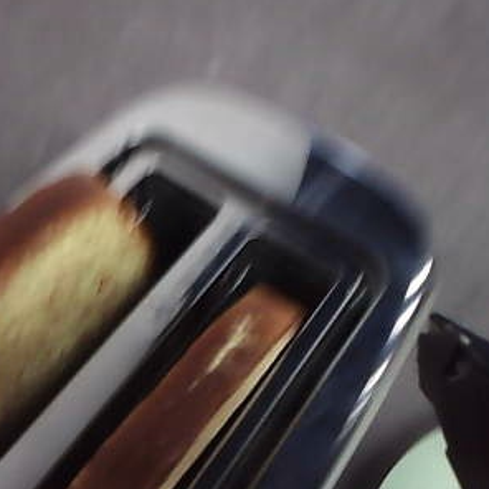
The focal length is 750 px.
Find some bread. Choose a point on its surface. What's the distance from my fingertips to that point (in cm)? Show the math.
Where the fingertips would meet: pixel (206, 342), depth ≈ 13.3 cm
Bread: pixel (131, 474), depth ≈ 21.7 cm
Ahead = object depth - fingertip depth = 21.7 - 13.3 = 8.4 cm
Right of the fingertips ≈ -2.2 cm
Down from the fingertips ≈ 5.5 cm
Straight-line distance = sqrt(ahead^2 + right^2 + down^2) = sqrt(8.4^2 + (-2.2)^2 + 5.5^2) = 10.3 cm
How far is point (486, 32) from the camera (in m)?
0.599
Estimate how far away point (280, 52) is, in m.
0.591
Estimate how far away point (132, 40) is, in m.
0.599
